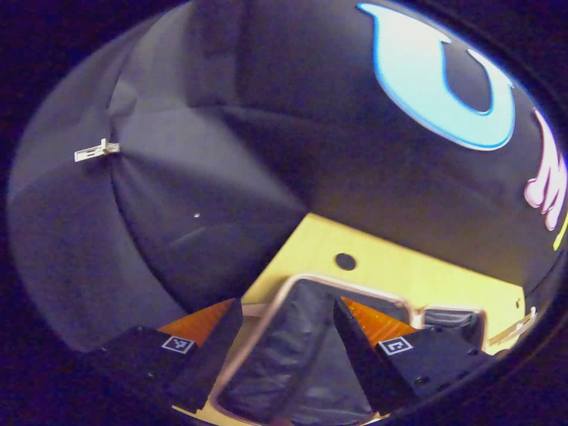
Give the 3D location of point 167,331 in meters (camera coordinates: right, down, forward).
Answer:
(-0.069, 0.077, 0.074)

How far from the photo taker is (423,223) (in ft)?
1.074

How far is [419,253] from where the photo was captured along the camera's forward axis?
39.0cm

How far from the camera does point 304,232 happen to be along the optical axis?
43.2 centimetres

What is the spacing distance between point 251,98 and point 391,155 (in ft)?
0.891

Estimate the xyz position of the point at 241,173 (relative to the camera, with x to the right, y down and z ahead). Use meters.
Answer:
(-0.090, -0.093, 0.388)

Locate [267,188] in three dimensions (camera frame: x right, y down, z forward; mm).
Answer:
(-38, -62, 425)

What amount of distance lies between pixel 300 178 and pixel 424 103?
0.976 feet

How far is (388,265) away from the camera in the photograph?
0.367 metres

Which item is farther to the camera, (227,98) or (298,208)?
(298,208)

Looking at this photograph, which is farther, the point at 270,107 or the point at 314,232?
the point at 314,232

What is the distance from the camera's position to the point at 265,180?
41.4 cm

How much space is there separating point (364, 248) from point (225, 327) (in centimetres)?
37.8

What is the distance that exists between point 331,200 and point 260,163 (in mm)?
179

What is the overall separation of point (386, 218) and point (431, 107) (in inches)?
10.88

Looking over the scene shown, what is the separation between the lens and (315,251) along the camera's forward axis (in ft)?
1.279

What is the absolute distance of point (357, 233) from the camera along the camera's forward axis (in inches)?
17.40

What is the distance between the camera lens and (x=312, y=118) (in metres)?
0.284

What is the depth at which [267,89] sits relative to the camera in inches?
10.37

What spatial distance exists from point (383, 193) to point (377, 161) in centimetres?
7.7
